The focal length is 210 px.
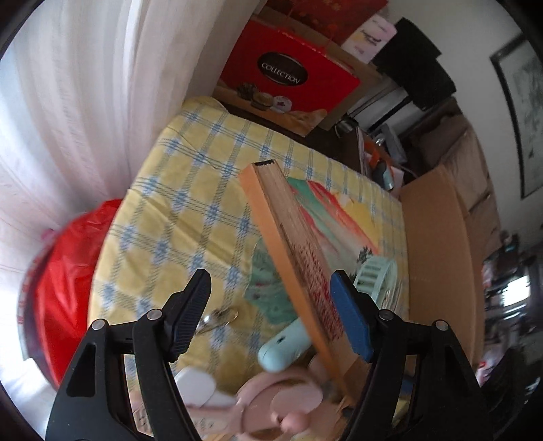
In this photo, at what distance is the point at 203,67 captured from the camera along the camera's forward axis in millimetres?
209

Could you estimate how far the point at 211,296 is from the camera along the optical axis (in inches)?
5.84

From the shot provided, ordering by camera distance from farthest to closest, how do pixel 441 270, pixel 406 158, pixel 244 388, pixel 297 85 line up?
pixel 406 158
pixel 297 85
pixel 441 270
pixel 244 388

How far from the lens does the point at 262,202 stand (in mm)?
122

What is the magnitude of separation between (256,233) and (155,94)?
0.160 metres

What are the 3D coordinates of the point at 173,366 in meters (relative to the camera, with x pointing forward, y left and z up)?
(0.115, 0.070, -0.107)

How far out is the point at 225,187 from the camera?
0.616 ft

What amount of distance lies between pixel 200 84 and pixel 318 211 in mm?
235

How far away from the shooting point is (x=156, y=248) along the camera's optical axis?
142 millimetres

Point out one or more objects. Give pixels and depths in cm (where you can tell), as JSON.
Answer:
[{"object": "checked worktop", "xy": [190, 189], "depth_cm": 17.1}, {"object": "folded wooden fan", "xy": [291, 251], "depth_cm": 12.3}, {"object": "pink fan", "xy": [278, 403]}]

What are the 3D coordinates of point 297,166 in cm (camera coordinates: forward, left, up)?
(23.8, -3.2, 6.3)

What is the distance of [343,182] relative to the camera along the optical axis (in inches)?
10.62

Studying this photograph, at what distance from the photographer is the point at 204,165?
0.185 m

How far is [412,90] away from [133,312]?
102.8 cm

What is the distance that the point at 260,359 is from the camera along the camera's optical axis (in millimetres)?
120

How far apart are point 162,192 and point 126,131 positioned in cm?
10.3

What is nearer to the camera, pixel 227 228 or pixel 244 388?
pixel 244 388
